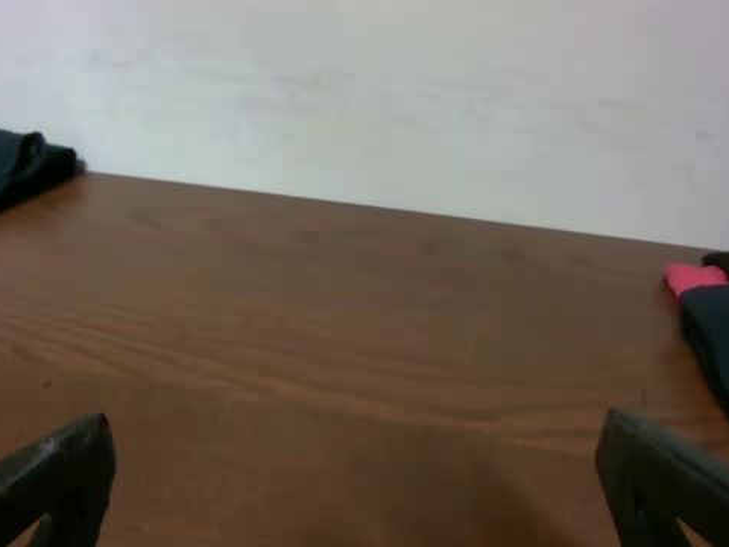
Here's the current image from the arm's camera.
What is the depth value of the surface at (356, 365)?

Around 36.7 cm.

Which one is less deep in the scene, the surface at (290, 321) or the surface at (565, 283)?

The surface at (290, 321).

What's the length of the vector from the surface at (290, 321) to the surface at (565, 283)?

Around 27.7 cm.

